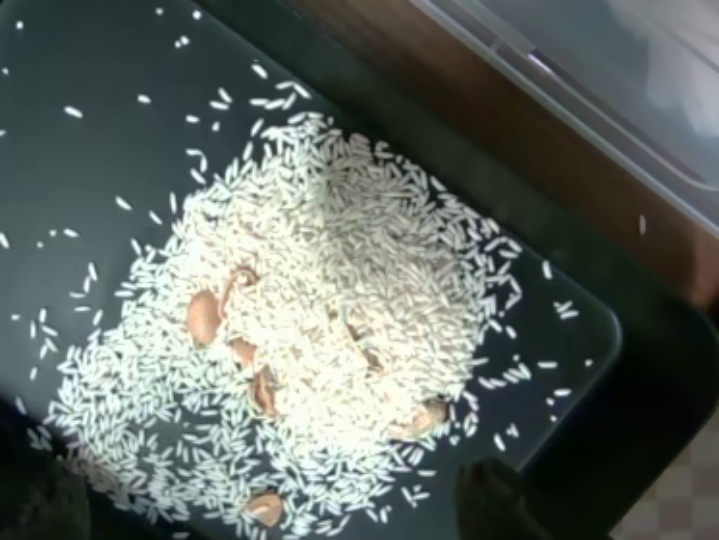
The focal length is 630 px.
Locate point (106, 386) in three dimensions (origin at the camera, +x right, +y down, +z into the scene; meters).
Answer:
(-0.092, 0.042, 0.217)

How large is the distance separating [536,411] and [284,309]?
9.8 cm

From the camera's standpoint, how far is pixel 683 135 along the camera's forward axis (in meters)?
0.211

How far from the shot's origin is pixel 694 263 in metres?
0.236

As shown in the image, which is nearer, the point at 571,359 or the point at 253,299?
the point at 253,299

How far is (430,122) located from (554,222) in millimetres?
49

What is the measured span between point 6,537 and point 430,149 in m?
0.167

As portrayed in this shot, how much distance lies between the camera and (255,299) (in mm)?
214

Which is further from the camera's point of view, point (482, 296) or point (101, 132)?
point (482, 296)

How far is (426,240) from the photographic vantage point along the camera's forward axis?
0.727 ft

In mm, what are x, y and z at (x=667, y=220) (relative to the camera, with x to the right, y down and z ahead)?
(105, -17, 233)

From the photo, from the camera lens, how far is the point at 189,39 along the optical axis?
20.4 cm

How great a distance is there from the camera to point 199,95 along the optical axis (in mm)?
207

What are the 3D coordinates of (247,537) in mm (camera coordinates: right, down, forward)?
(-42, 100, 231)

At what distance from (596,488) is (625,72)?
5.21 inches

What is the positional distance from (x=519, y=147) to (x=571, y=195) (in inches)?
0.98

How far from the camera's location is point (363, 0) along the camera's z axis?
21.0 cm

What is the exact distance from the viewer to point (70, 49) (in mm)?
200

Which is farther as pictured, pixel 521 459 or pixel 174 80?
pixel 521 459

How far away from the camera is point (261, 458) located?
227 millimetres

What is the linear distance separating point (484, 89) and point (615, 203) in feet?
0.198
